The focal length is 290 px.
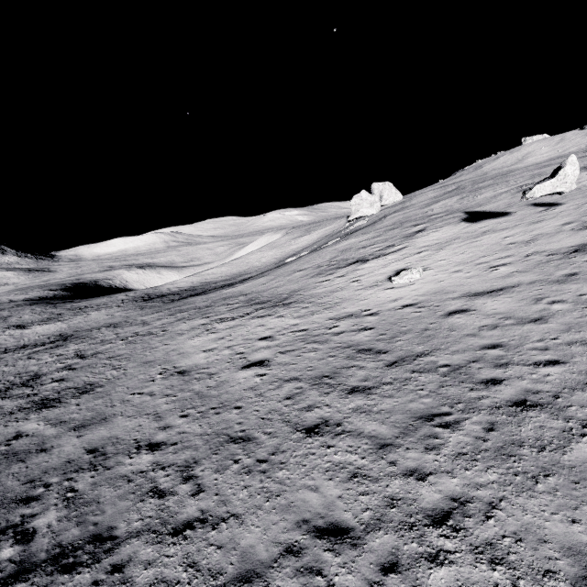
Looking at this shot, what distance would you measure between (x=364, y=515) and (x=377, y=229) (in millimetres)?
35002

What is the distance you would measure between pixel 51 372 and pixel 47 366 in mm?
2760

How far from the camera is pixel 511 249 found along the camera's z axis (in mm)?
17688

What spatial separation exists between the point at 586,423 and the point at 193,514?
967 cm

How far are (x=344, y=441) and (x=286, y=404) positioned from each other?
294 centimetres

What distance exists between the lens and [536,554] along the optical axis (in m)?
4.91

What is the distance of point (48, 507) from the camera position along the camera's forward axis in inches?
345

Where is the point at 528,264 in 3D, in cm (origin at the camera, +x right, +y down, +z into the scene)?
(1227, -151, 1531)

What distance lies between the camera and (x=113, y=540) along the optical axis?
720 cm

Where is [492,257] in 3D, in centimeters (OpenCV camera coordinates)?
(1200, -219, 1773)

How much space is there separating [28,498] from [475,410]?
1389 centimetres

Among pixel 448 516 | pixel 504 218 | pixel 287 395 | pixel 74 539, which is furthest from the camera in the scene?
pixel 504 218

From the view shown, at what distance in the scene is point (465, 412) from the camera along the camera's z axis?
8.12 m

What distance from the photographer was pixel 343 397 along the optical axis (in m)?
10.2

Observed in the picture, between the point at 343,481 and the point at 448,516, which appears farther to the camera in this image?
the point at 343,481

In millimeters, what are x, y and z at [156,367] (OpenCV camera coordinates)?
(-8351, 4497, 17875)

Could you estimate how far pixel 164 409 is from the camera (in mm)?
12734

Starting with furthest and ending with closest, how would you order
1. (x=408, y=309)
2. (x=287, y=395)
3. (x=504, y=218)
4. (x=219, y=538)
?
(x=504, y=218), (x=408, y=309), (x=287, y=395), (x=219, y=538)

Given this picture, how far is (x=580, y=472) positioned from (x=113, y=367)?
74.7 ft

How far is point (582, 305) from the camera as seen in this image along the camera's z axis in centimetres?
1091

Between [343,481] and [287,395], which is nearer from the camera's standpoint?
[343,481]

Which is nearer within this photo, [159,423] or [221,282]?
[159,423]

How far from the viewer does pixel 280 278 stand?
32.7 meters
